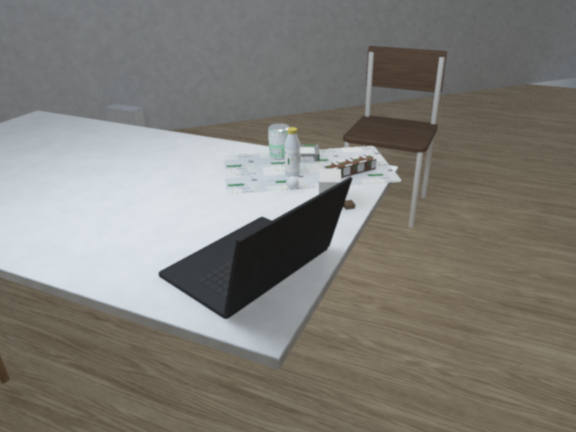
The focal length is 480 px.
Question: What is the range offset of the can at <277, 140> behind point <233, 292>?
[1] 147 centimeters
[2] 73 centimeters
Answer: [2]

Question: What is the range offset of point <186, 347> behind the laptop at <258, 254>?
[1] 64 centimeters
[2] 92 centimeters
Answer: [2]

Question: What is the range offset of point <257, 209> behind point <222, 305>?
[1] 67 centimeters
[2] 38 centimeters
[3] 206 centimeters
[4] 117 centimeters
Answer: [2]

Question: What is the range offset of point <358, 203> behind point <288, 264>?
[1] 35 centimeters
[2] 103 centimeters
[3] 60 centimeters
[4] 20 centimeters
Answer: [1]

